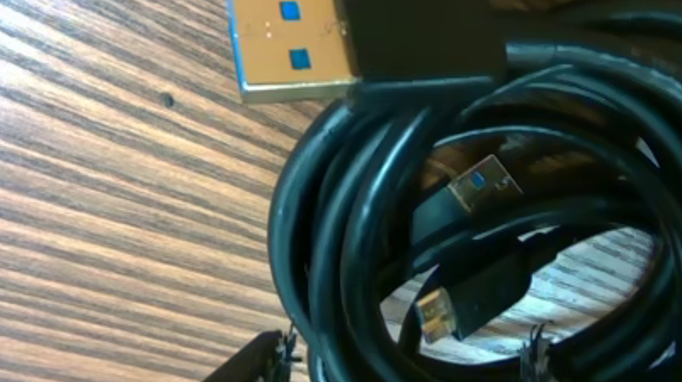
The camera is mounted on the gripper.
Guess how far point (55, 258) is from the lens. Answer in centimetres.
About 13.3 cm.

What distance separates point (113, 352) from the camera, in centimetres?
It's roughly 15.6 cm from the lens.

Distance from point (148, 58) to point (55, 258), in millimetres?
Best guess: 58 mm.

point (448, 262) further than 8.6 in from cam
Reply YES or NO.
NO

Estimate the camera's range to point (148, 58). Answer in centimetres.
Roughly 10.2 cm.

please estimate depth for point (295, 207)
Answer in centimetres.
Roughly 9.9 cm.

